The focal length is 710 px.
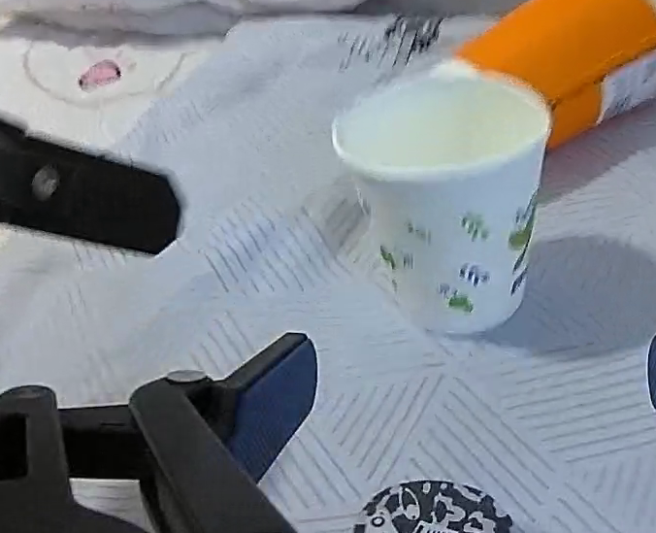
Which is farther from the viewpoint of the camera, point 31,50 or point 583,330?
point 31,50

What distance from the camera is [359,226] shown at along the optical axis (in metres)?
0.319

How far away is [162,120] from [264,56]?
0.087 meters

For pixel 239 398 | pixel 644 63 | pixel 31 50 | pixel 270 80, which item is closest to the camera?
pixel 239 398

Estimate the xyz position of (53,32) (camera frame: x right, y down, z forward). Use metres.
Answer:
(-0.272, -0.212, 0.638)

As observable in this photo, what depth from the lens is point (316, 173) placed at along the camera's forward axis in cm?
36.1

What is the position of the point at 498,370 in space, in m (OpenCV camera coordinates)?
(0.059, 0.037, 0.252)

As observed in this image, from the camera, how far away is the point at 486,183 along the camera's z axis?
0.212 metres

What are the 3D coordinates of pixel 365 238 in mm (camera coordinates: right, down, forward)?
(16, -12, 312)

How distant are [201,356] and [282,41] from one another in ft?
0.920

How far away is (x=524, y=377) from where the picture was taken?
246 mm

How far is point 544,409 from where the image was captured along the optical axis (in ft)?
0.773

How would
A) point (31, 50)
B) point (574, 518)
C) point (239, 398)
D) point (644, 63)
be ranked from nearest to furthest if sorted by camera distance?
point (239, 398) < point (574, 518) < point (644, 63) < point (31, 50)

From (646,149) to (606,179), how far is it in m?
0.032

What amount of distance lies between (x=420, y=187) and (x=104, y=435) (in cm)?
14.2

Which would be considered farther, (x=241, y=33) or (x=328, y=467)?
(x=241, y=33)

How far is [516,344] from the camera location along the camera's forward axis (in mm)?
258

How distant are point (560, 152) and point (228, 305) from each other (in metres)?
0.172

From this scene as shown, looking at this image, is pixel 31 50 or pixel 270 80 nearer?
pixel 270 80

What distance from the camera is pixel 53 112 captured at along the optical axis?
1.726ft

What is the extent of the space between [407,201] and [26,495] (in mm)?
168

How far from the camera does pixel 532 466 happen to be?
22.2 centimetres

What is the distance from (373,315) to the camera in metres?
0.280
